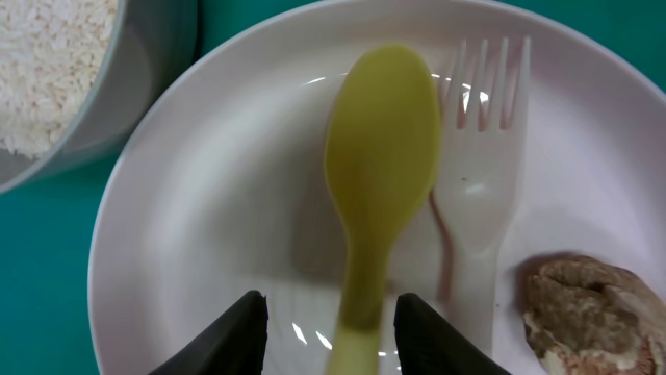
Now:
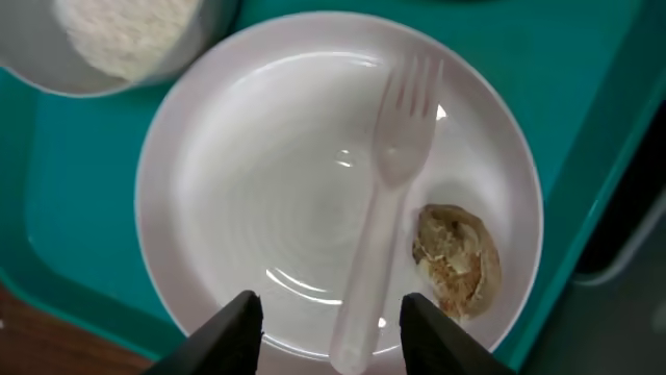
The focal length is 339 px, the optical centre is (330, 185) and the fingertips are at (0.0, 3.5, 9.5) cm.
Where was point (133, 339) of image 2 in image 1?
out of view
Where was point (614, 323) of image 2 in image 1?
out of view
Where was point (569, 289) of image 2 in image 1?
out of view
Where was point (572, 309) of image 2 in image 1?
out of view
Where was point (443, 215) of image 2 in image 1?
[573, 276]
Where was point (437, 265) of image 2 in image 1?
[578, 356]
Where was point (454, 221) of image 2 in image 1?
[595, 284]
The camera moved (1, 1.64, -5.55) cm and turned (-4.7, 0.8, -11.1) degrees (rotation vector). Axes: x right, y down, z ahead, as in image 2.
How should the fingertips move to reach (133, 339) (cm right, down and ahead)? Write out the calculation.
Match in image 1: out of view, so can't triangulate
Depth ≈ 19.5 cm
Right of the camera = (x - centre x) × depth / focal length = (133 - 330) × 19.5 / 339 = -11.3 cm
Down from the camera = (y - centre y) × depth / focal length = (339 - 185) × 19.5 / 339 = 8.9 cm
From the fingertips = (right, down, depth) - fingertips = (-11.3, 8.9, 19.5) - (0.0, 3.5, 9.5) = (-11.3, 5.4, 10.0) cm
Would the fingertips close on that exact spot? no
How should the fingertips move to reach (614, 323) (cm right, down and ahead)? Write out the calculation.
Match in image 1: out of view, so can't triangulate
Depth ≈ 12.3 cm
Right of the camera ≈ 10.5 cm
Down from the camera ≈ 5.1 cm
From the fingertips = (right, down, depth) - fingertips = (10.5, 5.1, 12.3) - (0.0, 3.5, 9.5) = (10.5, 1.6, 2.8) cm
Would the fingertips close on that exact spot? no
